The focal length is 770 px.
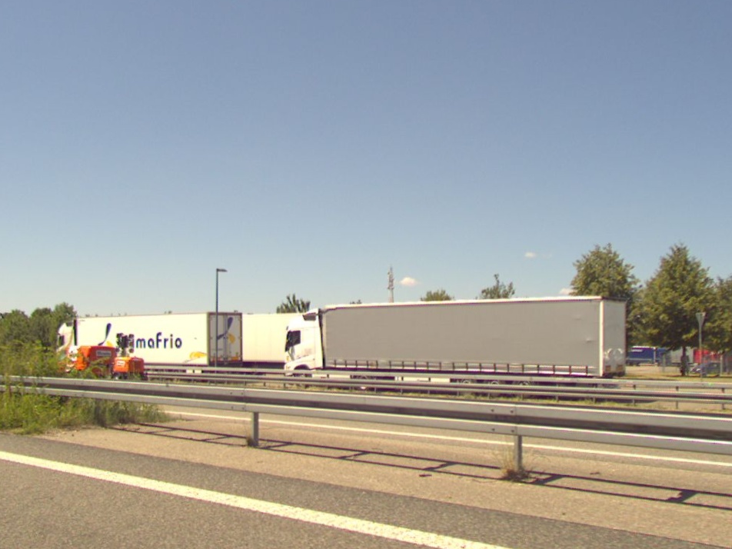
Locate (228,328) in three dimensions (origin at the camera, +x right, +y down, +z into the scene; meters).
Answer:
(-7.92, 3.04, 43.76)

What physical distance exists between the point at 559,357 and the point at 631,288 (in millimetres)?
14971

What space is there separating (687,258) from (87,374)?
146ft

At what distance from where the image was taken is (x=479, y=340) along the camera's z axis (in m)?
32.4

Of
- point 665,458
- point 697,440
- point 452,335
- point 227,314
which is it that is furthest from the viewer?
point 227,314

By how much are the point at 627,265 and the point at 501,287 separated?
1047 cm

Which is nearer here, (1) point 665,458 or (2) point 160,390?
(1) point 665,458

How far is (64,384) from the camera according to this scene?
12.9 m

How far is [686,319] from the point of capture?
162ft

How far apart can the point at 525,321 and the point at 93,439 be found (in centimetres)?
2268

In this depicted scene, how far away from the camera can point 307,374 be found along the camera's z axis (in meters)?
34.3

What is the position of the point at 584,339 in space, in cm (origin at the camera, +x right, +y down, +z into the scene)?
(830, 245, 2977)

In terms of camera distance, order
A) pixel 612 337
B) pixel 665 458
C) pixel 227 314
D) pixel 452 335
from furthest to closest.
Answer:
pixel 227 314, pixel 452 335, pixel 612 337, pixel 665 458

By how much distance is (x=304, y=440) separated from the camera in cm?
1124

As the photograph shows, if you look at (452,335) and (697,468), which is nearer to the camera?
(697,468)

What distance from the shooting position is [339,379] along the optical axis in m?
36.7

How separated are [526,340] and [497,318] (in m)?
1.49

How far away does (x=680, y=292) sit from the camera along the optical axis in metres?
49.1

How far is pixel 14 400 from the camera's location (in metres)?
13.0

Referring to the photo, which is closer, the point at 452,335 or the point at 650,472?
the point at 650,472

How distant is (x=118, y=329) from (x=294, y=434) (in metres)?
38.5

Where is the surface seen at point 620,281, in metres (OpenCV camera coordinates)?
(13.94, 0.42, 43.34)

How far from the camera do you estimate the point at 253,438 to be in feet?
37.3
